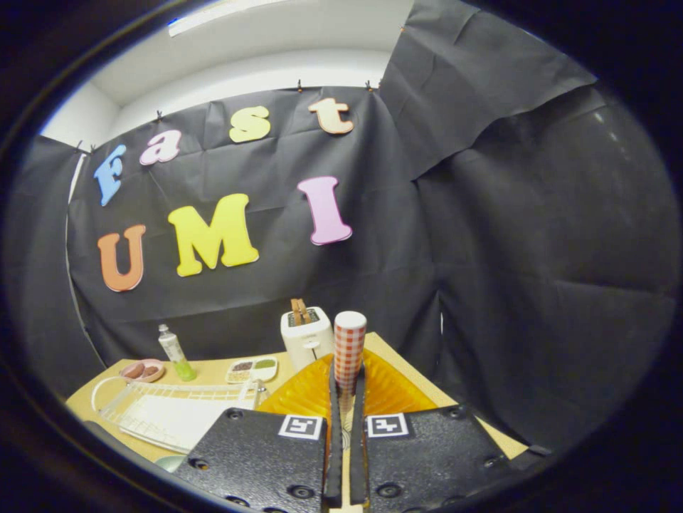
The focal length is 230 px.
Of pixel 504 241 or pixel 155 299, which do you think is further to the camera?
pixel 155 299

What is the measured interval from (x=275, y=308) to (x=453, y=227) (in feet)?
2.397

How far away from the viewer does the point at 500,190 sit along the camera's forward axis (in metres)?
0.489

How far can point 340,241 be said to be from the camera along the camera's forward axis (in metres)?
0.886

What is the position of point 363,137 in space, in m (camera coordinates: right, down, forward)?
(0.099, -0.626, 0.919)

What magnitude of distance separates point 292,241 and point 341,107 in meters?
0.835

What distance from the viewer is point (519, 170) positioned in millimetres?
402

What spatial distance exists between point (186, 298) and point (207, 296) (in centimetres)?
9.5

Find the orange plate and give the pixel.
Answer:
[383,392]

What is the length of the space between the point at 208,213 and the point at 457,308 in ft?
3.514

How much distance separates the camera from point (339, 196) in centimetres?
89.0

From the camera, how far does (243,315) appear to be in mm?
770

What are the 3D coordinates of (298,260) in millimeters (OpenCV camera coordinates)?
(-159, 16, 840)

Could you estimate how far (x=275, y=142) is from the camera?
33.76 inches

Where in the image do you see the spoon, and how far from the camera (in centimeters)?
(349, 348), 10.0 centimeters

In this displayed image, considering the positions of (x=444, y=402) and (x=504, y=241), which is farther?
(x=504, y=241)

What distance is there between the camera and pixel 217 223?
77.5 centimetres

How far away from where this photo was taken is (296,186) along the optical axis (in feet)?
2.841

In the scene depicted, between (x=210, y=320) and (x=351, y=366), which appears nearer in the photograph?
(x=351, y=366)
